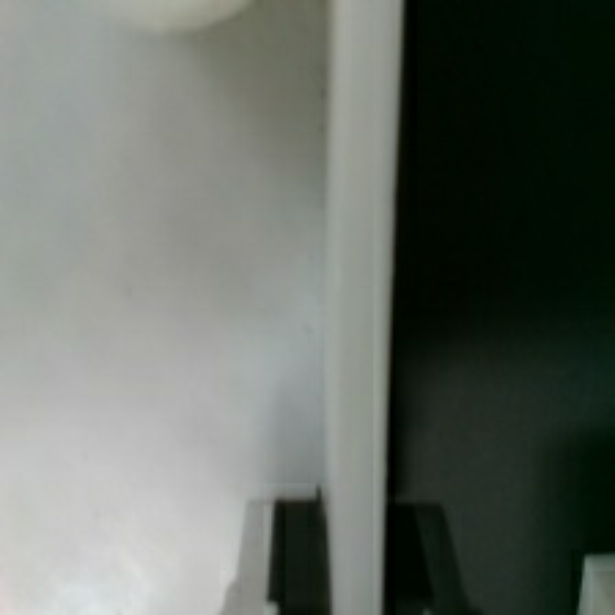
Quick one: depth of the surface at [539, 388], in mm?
106 mm

